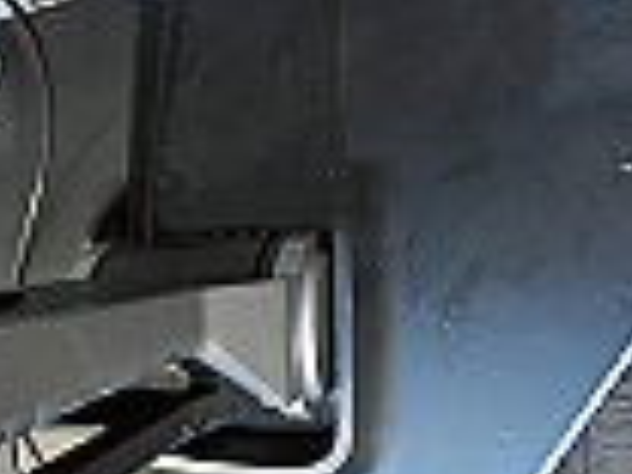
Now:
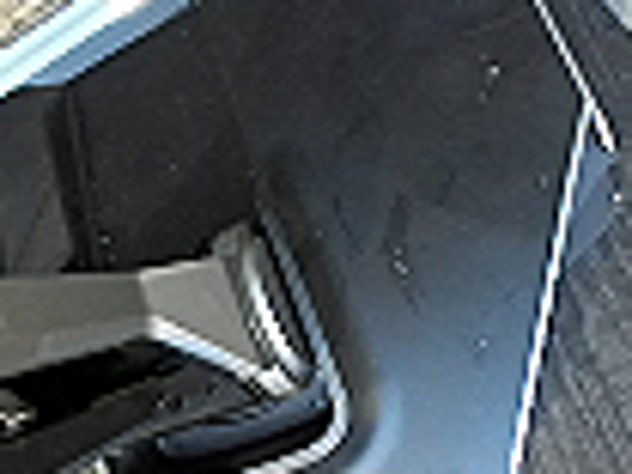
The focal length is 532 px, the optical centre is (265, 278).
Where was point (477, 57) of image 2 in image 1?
[616, 147]
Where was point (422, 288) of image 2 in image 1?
[464, 356]
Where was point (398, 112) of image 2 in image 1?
[510, 171]
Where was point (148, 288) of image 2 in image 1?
[209, 308]
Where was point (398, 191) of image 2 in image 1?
[478, 253]
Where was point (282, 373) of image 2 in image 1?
[302, 406]
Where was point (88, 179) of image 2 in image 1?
[163, 110]
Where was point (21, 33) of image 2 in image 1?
out of view
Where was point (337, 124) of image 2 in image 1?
[442, 159]
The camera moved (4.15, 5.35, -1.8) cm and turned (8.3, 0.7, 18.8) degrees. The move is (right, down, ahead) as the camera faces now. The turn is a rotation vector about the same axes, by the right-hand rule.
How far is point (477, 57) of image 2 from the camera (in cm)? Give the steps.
In image 1: (616, 147)
Lens distortion: small
Corrected for the turn = (616, 147) rotated by (-8.3, -0.7, -18.8) degrees = (548, 127)
Disparity in x = 548 − 477 = 71 px
Pixels from centre = 548 − 265 = 283 px
Depth = (focal length × move right − pixels from centre × move ahead) / disparity = (532 × 4.15 − 283 × (-1.8)) / 71 = (2207.8 − (-509.4)) / 71 = 2717.2 / 71 = 38.3 cm
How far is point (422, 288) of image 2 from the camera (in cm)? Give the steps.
In image 1: (464, 356)
Lens distortion: small
Corrected for the turn = (464, 356) rotated by (-8.3, -0.7, -18.8) degrees = (489, 365)
Disparity in y = 365 − 288 = 77 px
Pixels from centre = 365 − 278 = 87 px
Depth = (focal length × move down − pixels from centre × move ahead) / disparity = (532 × 5.35 − 87 × (-1.8)) / 77 = (2846.2 − (-156.6)) / 77 = 3002.8 / 77 = 39.0 cm
